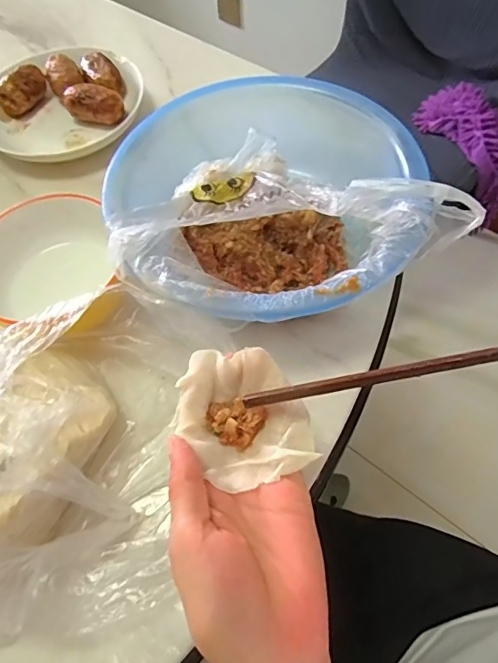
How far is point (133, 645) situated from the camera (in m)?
0.295

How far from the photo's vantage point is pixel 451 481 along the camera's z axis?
41.92 inches

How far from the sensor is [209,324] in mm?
353

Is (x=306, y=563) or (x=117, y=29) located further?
(x=117, y=29)

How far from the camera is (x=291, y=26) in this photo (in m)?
1.501

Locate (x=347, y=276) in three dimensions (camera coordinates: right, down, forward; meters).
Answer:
(0.067, -0.037, 0.328)

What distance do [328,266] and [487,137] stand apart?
2.273ft

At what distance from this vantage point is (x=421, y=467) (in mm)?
1084

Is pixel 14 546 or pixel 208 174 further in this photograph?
pixel 208 174

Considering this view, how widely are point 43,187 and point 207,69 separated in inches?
9.63

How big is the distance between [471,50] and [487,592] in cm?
95.8

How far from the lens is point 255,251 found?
0.395 m

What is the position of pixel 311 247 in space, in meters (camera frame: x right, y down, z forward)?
(0.053, -0.071, 0.412)

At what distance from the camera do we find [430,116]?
0.982 metres

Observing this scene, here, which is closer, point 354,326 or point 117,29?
point 354,326

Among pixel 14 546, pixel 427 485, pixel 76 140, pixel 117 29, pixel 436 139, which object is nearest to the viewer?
pixel 14 546

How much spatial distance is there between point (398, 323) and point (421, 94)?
0.542 m

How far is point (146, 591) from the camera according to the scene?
0.950 feet

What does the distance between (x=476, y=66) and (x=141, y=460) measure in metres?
1.042

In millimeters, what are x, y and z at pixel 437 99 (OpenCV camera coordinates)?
(377, -464, 979)

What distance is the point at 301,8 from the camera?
1459mm

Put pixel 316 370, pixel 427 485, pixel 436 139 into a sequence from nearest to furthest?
pixel 316 370 → pixel 436 139 → pixel 427 485

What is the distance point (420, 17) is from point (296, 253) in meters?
0.840
